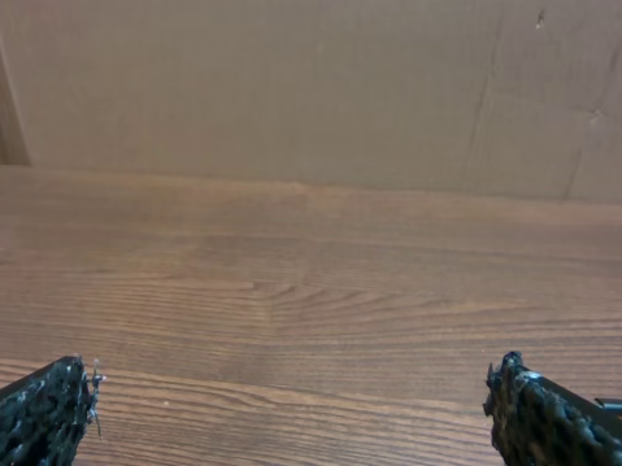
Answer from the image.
Q: Estimate, in the real 3D scene, the distance from the brown panel wall at 295,88 to the spot at 11,305.
A) 413 millimeters B) 817 millimeters C) 209 millimeters
A: A) 413 millimeters
Q: Am I right that the spot at 11,305 is closer to the camera than the brown panel wall at 295,88, or not?
A) No B) Yes
A: B) Yes
Q: Tell me the distance between the camera and the spot at 165,435.
A) 157 millimeters B) 266 millimeters
A: B) 266 millimeters
